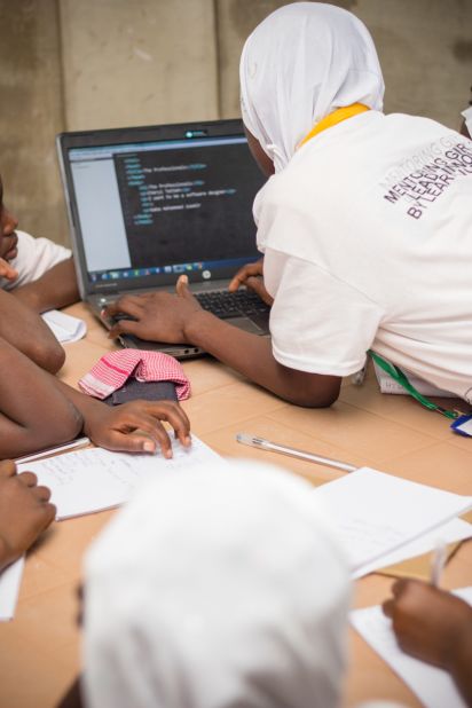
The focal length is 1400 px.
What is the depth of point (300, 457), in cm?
161.3
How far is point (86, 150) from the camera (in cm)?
210.6
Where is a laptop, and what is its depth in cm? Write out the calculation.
Pixel: (163, 217)
Endpoints: (92, 132), (261, 333)
Apparent span = √((261 − 92)² + (333 − 132)²) = 263 px
Physical span ≈ 40.3 cm
Depth = focal length × physical span ÷ apparent span = 1400 × 40.3 ÷ 263 = 214.5 cm
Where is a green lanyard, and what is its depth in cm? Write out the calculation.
Pixel: (409, 387)
Endpoints: (368, 352), (454, 418)
Apparent span = √((454 − 368)² + (418 − 352)²) = 108 px
Physical span ≈ 13.9 cm
Depth = focal length × physical span ÷ apparent span = 1400 × 13.9 ÷ 108 = 180.2 cm
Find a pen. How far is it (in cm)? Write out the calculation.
Pixel: (292, 451)
Endpoints: (236, 437), (355, 469)
Apparent span = √((355 − 236)² + (469 − 437)²) = 123 px
Physical span ≈ 14.5 cm
Depth = focal length × physical span ÷ apparent span = 1400 × 14.5 ÷ 123 = 165.0 cm
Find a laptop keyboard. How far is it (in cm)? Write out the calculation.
Pixel: (231, 304)
Endpoints: (197, 299), (269, 308)
Apparent span = √((269 − 197)² + (308 − 299)²) = 73 px
Physical span ≈ 10.8 cm
Depth = focal length × physical span ÷ apparent span = 1400 × 10.8 ÷ 73 = 207.1 cm
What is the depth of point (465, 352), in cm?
168.6
